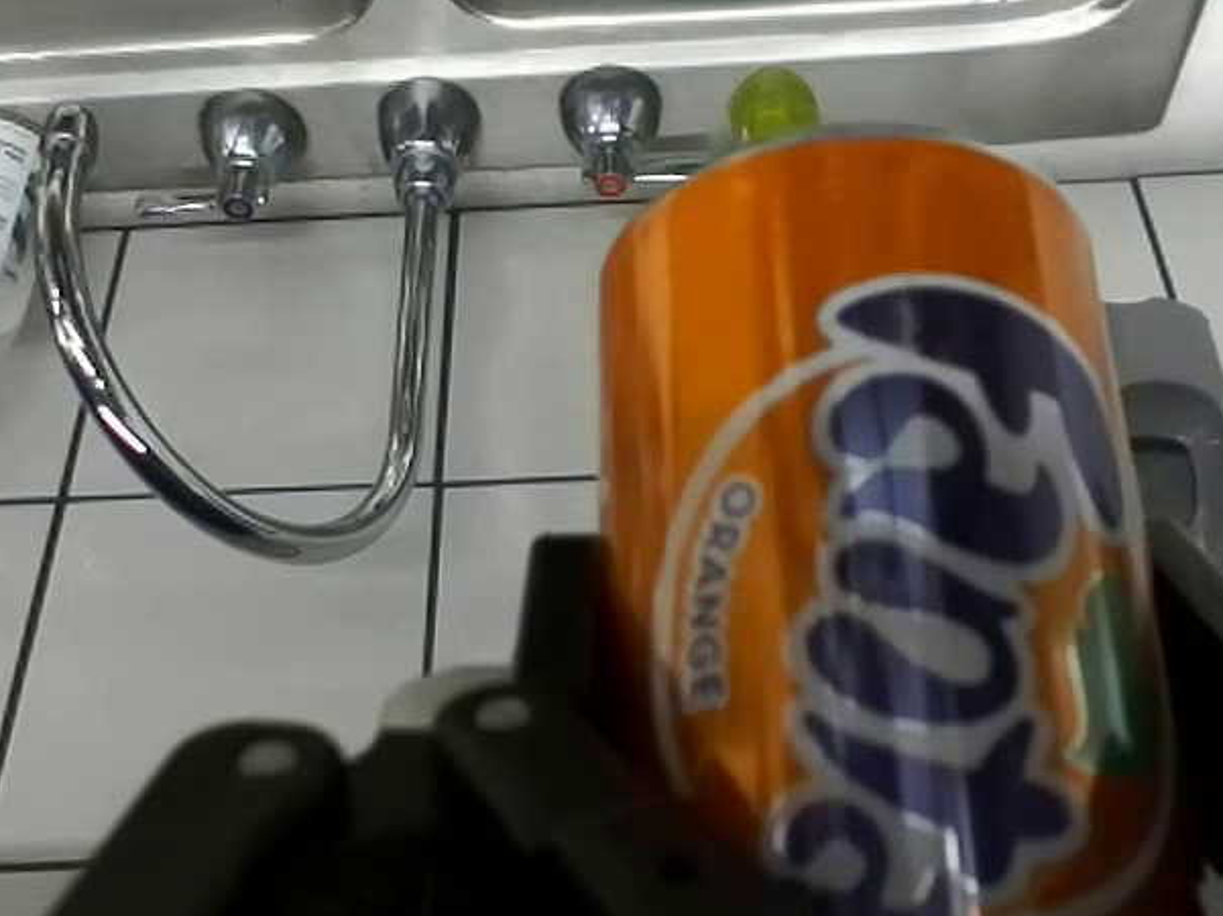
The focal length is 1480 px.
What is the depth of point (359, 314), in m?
0.864
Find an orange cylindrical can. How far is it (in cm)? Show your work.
Pixel: (869, 479)
Edges: (610, 585), (1141, 505)
Size in pixels = √((1141 - 610)² + (585 - 505)²) = 537 px
Real size ≈ 5.1 cm
Distance from the camera = focal length · real size / size in pixels = 1480 · 5.1 / 537 = 14.1 cm
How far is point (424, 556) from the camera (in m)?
0.760
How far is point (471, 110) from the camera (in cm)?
83.4
